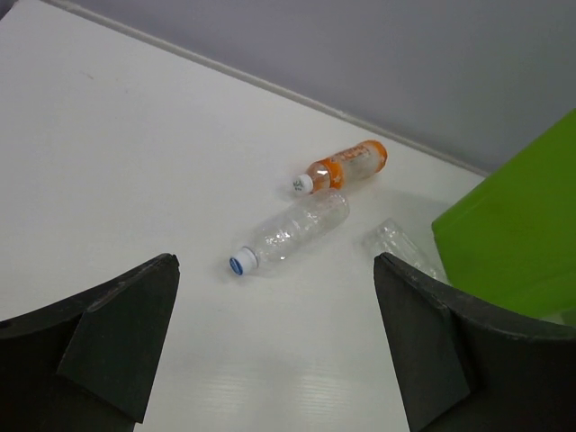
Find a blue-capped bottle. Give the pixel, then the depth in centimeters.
[290, 231], 47 cm
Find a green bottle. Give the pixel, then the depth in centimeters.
I don't see the green bottle anywhere in the frame.
